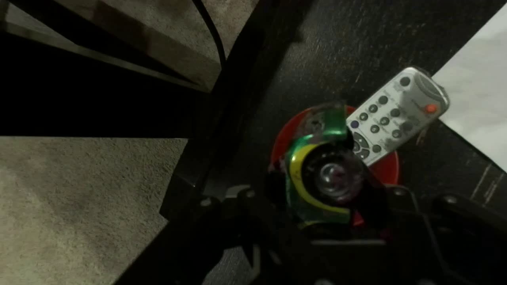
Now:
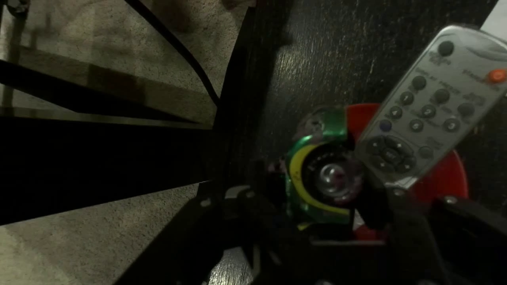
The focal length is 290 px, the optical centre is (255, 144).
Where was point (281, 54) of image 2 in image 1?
[291, 48]
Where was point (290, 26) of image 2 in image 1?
[303, 27]
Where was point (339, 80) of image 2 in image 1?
[331, 81]
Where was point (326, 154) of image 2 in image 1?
moved
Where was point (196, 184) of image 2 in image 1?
[184, 140]
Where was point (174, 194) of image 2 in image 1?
[160, 145]
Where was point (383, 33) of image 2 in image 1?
[373, 53]
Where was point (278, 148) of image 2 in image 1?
[271, 124]
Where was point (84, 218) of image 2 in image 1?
[66, 149]
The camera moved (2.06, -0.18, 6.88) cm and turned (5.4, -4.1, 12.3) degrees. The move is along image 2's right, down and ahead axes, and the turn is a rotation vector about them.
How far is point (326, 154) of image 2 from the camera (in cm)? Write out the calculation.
Match in image 1: it moved, so can't triangulate
Estimated depth ≈ 14.2 cm
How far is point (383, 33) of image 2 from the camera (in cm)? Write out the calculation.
Match in image 1: (373, 53)
Lens distortion: small
Corrected for the turn = (373, 53) rotated by (-5.4, 4.1, -12.3) degrees = (374, 55)
Shift in y = 55 - 33 = 22 px
Pixels from centre = 55 - 144 = -89 px
Depth = (focal length × move down - pixels from centre × move ahead) / shift = (290 × (-0.18) - (-89) × 6.88) / 22 = (-52.2 - (-612.32)) / 22 = 560.12 / 22 = 25.5 cm
